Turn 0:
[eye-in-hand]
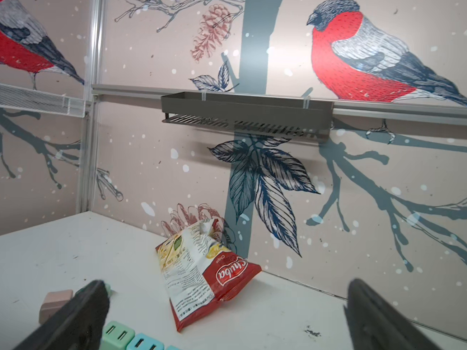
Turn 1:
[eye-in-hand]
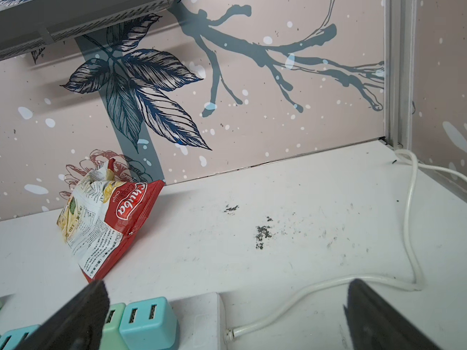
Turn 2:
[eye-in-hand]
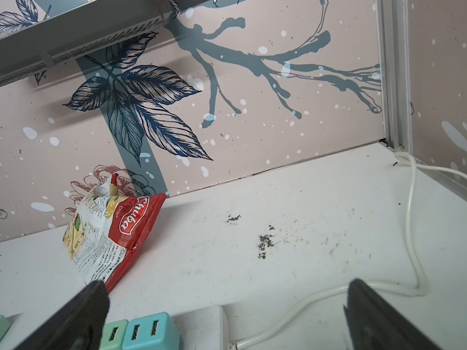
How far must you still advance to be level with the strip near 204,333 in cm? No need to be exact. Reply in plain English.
The approach-axis offset between the TCP and the strip near 204,333 is 8 centimeters.
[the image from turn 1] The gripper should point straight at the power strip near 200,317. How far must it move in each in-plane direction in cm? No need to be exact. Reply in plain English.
To aim the arm at the power strip near 200,317, jog it 2 centimeters to the left and 16 centimeters down.
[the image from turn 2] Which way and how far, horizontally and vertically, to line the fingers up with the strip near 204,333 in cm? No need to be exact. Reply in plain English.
Aligning the claw with the strip near 204,333 in the end effector's frame takes 2 centimeters to the left and 18 centimeters down.
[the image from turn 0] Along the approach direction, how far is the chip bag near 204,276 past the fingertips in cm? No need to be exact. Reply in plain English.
Measured along the approach axis, the fingertips are short of the chip bag near 204,276 by 27 centimeters.
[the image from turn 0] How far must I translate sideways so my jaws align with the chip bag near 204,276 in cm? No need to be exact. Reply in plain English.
The left/right gap between the gripper fingers and the chip bag near 204,276 measures 4 centimeters to the left.
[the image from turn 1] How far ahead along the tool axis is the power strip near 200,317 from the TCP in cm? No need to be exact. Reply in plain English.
Projected onto the approach axis, the distance from the fingertips to the power strip near 200,317 comes to 9 centimeters.
